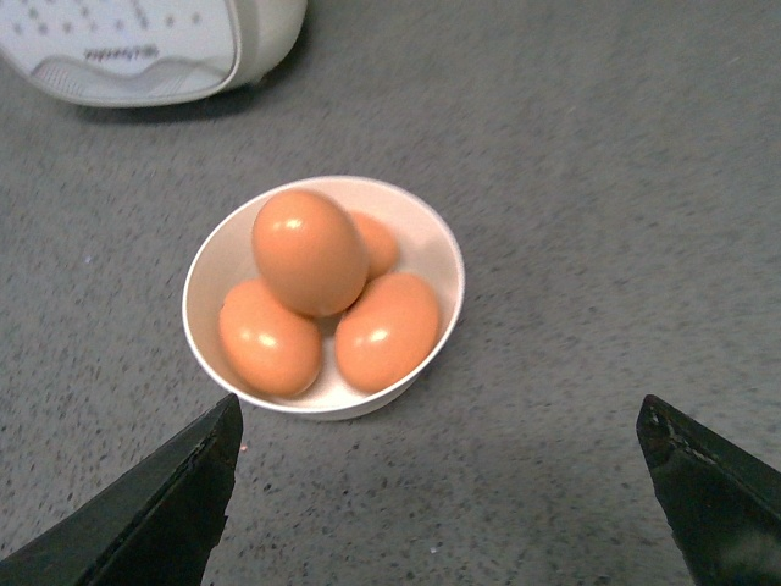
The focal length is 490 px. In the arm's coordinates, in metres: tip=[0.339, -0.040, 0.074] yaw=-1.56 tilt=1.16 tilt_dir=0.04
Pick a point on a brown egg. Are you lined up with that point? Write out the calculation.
Brown egg: pixel (386, 335)
Going straight down, the gripper lands at: (429, 527)
Gap right in the image ≈ -0.015 m
Gap up in the image ≈ 0.061 m
Image right, in the arm's axes = (cos(yaw), sin(yaw)) = (cos(-1.56), sin(-1.56)) = (0.011, -1.000)
Image up, in the arm's axes = (-sin(yaw), cos(yaw)) = (1.000, 0.011)
Move = gap right * image right + gap up * image up = -0.015 * (0.011, -1.000) + 0.061 * (1.000, 0.011) = (0.061, 0.016) m
New position = tip + move = (0.339, -0.040) + (0.061, 0.016) = (0.400, -0.024) m
Length of the move = sqrt(0.061^2 + 0.016^2) = 0.063 m
Lined up (within 0.02 m)? 0.063 >= 0.02, so no
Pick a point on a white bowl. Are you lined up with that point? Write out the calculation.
White bowl: pixel (223, 263)
Going straight down, the gripper lands at: (429, 527)
Gap right in the image ≈ -0.091 m
Gap up in the image ≈ 0.105 m
Image right, in the arm's axes = (cos(yaw), sin(yaw)) = (cos(-1.56), sin(-1.56)) = (0.011, -1.000)
Image up, in the arm's axes = (-sin(yaw), cos(yaw)) = (1.000, 0.011)
Move = gap right * image right + gap up * image up = -0.091 * (0.011, -1.000) + 0.105 * (1.000, 0.011) = (0.104, 0.092) m
New position = tip + move = (0.339, -0.040) + (0.104, 0.092) = (0.443, 0.052) m
Length of the move = sqrt(0.104^2 + 0.092^2) = 0.139 m
Lined up (within 0.02 m)? 0.139 >= 0.02, so no
